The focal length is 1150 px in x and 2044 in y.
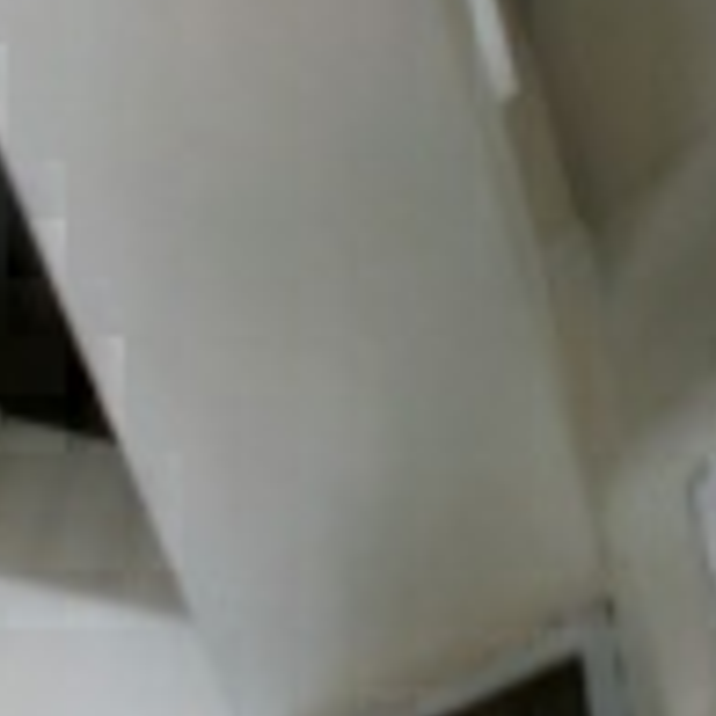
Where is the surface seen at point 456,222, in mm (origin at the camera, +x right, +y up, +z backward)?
(7, 5, -83)

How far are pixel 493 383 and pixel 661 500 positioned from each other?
15 millimetres

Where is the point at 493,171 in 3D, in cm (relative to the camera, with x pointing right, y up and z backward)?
(1.0, 0.8, -8.3)

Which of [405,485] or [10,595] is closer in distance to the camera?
[405,485]

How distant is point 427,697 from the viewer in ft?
0.295

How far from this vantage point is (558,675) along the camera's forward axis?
8.6cm

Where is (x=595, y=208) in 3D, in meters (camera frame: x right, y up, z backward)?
(0.038, 0.013, -0.182)

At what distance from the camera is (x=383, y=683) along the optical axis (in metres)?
0.091

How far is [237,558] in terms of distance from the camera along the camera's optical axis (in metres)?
0.088

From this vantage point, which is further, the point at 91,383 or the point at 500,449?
the point at 91,383

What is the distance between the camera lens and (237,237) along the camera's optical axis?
0.083 metres

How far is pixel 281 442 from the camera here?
3.39 inches

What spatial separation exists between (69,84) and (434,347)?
0.027 metres

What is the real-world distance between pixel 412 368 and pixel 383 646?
0.044 ft

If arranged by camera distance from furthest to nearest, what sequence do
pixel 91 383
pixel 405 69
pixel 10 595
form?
pixel 91 383 → pixel 10 595 → pixel 405 69

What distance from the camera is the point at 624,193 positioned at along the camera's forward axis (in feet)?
0.596

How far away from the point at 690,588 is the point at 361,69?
1.37 inches

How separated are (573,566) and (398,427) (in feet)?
0.050

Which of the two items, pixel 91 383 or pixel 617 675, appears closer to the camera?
pixel 617 675

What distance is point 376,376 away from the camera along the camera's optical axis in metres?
0.085

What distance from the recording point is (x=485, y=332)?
0.084 meters

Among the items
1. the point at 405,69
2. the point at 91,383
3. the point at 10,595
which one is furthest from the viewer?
the point at 91,383
